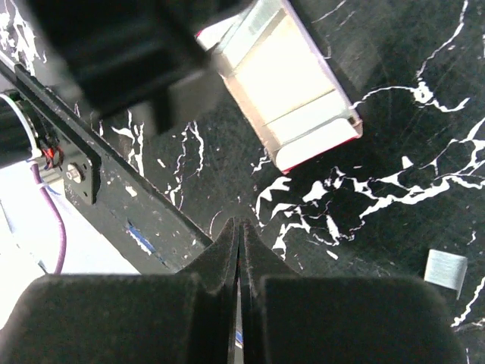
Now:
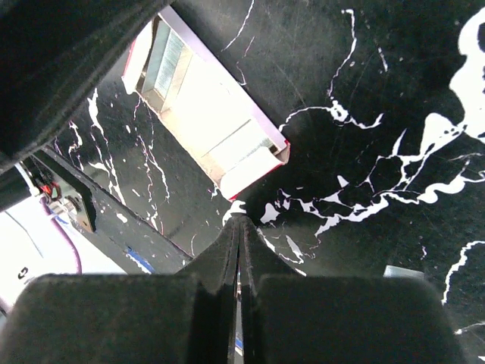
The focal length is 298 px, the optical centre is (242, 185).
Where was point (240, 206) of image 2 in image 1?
[284, 183]
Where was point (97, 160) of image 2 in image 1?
[123, 125]
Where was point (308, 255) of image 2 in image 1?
[345, 237]
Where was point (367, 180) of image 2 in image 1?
[433, 162]
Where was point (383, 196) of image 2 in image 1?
[445, 179]
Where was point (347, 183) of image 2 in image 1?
[411, 164]
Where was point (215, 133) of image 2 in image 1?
[281, 104]
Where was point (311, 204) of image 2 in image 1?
[365, 184]
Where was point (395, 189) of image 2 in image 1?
[461, 173]
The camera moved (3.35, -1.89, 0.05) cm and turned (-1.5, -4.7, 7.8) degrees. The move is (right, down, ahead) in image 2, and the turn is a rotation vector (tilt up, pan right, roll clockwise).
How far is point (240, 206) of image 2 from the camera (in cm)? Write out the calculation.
Match in image 1: (284, 183)
Lens distortion: small
Without the rotation = (284, 183) rotated by (1.5, 4.7, -7.8) degrees = (308, 168)
Disparity in x = 308 - 240 = 68 px
Pixels from centre = 308 - 242 = 66 px
Depth = (focal length · move right - pixels from centre · move ahead) / disparity = (298 · 3.35 - 66 · 0.05) / 68 = (998.3 - 3.3) / 68 = 995 / 68 = 14.6 cm
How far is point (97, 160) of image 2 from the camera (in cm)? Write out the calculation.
Match in image 1: (123, 125)
Lens distortion: small
Without the rotation = (123, 125) rotated by (1.5, 4.7, -7.8) degrees = (143, 133)
Disparity in x = 143 - 97 = 46 px
Pixels from centre = 143 - 242 = -99 px
Depth = (focal length · move right - pixels from centre · move ahead) / disparity = (298 · 3.35 - (-99) · 0.05) / 46 = (998.3 - (-4.95)) / 46 = 1003.25 / 46 = 21.8 cm
